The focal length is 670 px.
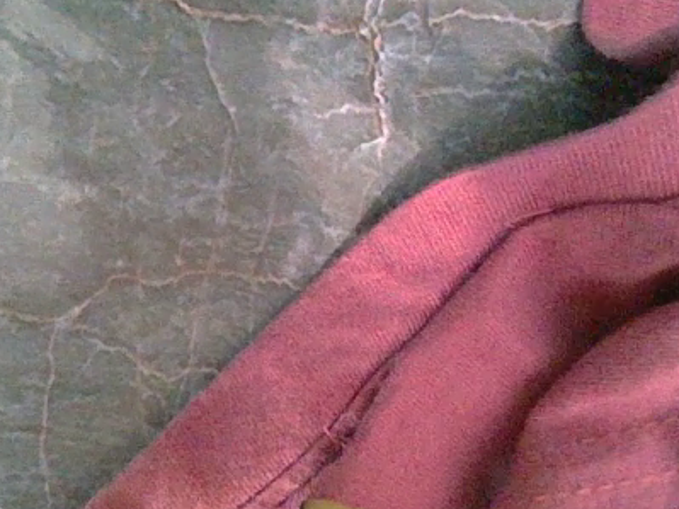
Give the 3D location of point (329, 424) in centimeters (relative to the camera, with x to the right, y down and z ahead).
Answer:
(-0.1, 2.4, 9.4)

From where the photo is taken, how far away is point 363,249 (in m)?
0.092

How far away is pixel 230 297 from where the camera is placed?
0.298 feet

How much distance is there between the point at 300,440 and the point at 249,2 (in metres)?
0.058

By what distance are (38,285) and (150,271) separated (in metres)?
0.015

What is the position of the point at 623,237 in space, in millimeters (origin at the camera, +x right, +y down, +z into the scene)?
(39, -2, 95)

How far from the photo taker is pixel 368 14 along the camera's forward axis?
89mm

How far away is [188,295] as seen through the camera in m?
0.090

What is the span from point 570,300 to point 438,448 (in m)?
0.028

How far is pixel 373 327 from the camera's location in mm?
94

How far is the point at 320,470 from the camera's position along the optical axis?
0.307 feet

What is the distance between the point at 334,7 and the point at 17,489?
78 millimetres

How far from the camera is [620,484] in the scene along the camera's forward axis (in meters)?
0.100

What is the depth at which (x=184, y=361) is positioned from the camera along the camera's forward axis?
0.091m

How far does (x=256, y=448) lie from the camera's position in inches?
3.59

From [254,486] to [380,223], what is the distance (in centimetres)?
4.1

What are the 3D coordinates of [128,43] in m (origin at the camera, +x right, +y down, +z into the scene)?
(-0.026, -0.026, 0.083)
